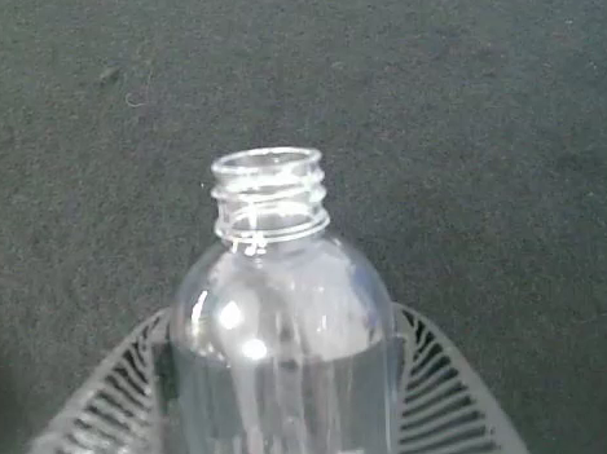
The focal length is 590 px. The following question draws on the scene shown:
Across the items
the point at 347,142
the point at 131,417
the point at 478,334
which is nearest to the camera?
the point at 131,417

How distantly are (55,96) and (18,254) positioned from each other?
8.7 cm

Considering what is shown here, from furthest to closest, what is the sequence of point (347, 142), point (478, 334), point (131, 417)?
point (347, 142), point (478, 334), point (131, 417)

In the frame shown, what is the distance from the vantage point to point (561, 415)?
0.635 ft

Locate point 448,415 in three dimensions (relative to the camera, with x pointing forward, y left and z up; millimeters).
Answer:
(98, -24, -32)

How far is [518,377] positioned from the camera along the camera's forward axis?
20.1cm

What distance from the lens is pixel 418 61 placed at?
26.9 centimetres

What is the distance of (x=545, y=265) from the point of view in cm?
21.7

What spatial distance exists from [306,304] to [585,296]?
0.14 metres

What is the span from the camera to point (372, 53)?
0.28 meters

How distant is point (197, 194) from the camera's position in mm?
258

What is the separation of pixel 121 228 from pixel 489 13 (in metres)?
0.19

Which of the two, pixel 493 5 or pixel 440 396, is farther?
pixel 493 5

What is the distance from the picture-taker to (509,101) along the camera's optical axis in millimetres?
251

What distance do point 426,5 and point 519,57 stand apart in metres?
0.05

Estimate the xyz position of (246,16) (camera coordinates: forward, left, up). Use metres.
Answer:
(0.300, 0.029, 0.106)

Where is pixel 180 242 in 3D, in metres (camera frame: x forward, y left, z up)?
(0.248, 0.052, -0.007)

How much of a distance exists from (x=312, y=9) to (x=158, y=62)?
0.265 feet

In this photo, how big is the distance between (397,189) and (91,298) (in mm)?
135

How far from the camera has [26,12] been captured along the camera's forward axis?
33.0cm

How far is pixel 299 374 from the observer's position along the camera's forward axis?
0.11 meters

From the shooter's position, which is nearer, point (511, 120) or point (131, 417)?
point (131, 417)
